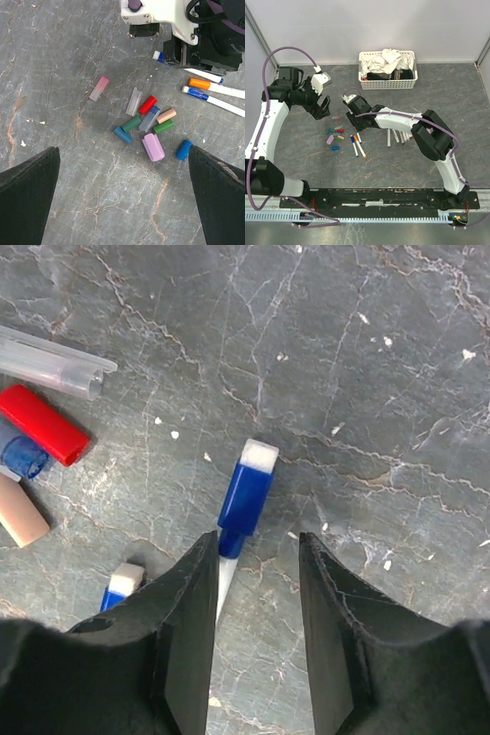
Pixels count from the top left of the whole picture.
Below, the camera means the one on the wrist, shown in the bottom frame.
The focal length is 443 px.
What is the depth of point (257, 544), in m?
0.162
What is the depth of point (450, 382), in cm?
14.4
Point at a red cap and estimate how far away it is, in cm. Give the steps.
Position in the image: (42, 425)
Edges: (29, 437), (54, 407)
Apparent size = √((54 − 29)² + (437 − 407)²) = 39 px
True size ≈ 1.3 cm
Distance from the camera = focal length × true size ÷ apparent size = 443 × 1.3 ÷ 39 = 14.8 cm
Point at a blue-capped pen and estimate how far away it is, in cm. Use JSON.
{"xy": [245, 496], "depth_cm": 14.8}
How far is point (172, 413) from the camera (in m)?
0.152
